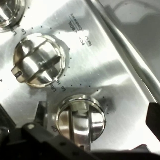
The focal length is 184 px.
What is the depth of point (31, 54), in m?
0.16
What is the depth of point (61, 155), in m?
0.08
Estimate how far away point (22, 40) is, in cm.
18.1
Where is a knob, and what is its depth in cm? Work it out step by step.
Pixel: (81, 120)
Edge pixels: (61, 105), (102, 133)
Size in pixels = √((102 − 61)² + (133 − 105)²) = 50 px
True size ≈ 4.9 cm
Distance = focal length × true size / size in pixels = 184 × 4.9 / 50 = 18.0 cm
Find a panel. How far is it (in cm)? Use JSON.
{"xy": [103, 65], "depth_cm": 18.9}
